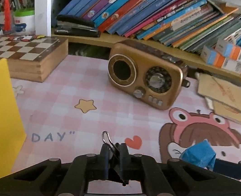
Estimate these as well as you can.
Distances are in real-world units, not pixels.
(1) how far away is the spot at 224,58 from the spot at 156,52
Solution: 29.0 centimeters
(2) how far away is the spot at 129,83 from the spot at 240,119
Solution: 26.3 centimeters
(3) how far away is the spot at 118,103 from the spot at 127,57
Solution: 8.0 centimeters
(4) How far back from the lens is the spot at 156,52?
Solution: 26.8 centimeters
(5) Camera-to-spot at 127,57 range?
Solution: 27.5 centimeters
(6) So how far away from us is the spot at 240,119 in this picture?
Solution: 30.8 centimeters
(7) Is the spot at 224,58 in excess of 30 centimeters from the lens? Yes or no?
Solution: yes
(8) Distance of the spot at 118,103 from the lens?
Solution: 29.5 centimeters
